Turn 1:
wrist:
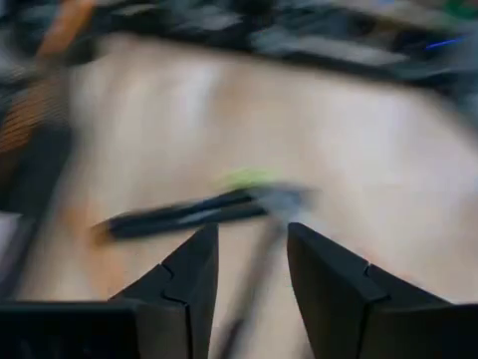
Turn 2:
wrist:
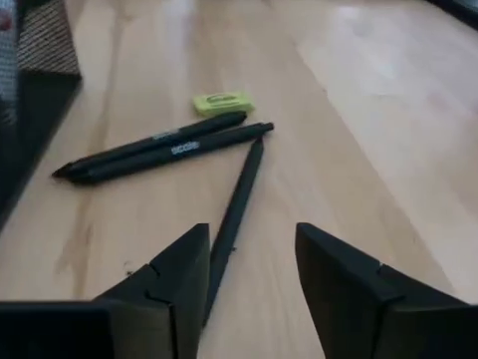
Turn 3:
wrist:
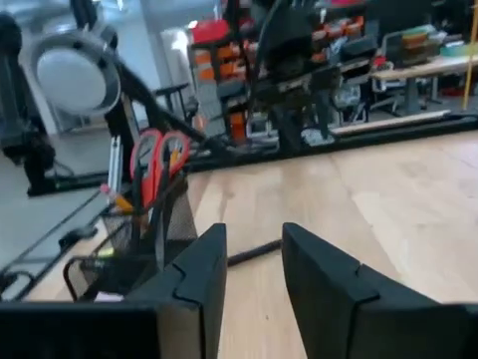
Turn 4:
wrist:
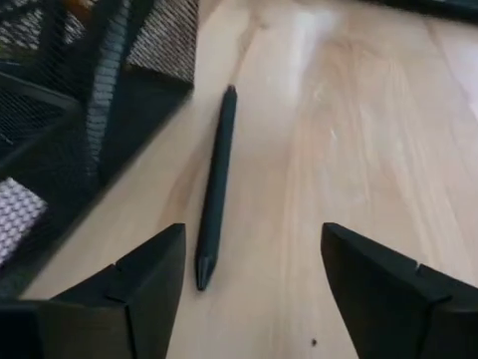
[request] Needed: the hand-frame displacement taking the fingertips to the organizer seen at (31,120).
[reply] left: 85 mm, up: 34 mm and forward: 29 mm
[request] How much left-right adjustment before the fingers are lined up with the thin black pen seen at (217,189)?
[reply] left: 13 mm
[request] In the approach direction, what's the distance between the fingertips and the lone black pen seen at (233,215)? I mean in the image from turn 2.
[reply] roughly 67 mm
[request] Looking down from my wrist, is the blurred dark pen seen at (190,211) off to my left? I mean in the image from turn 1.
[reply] yes
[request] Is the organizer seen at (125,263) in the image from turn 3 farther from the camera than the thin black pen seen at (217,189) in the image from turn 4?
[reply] yes
